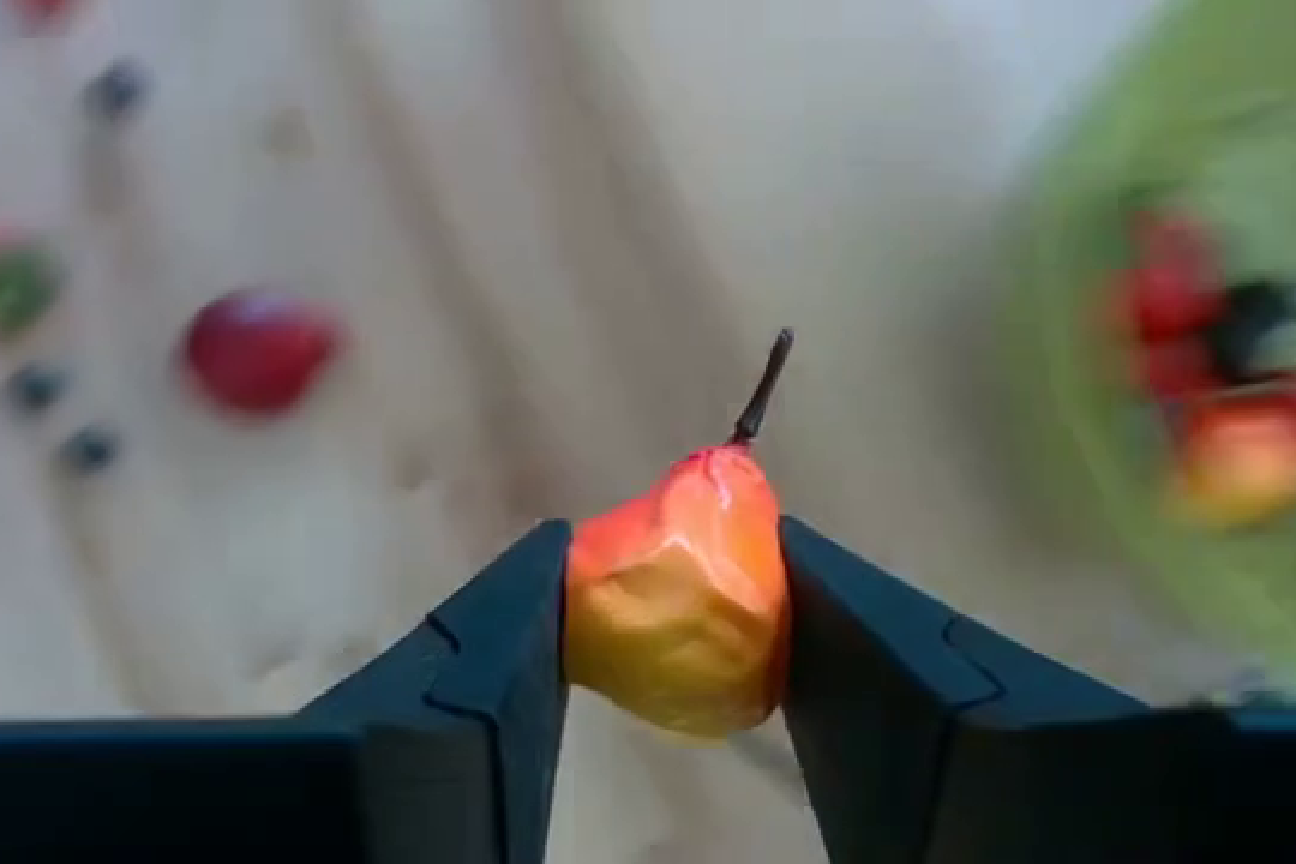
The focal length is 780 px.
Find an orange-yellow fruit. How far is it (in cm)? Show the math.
Location: (680, 610)
Opposite edges: (572, 537), (778, 537)
Size in the image = 778 - 572 = 206 px
Actual size ≈ 2.5 cm
Distance from the camera = focal length * actual size / size in the image = 780 * 2.5 / 206 = 9.5 cm
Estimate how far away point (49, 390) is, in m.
0.29
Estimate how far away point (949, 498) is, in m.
0.36
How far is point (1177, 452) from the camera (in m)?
0.18
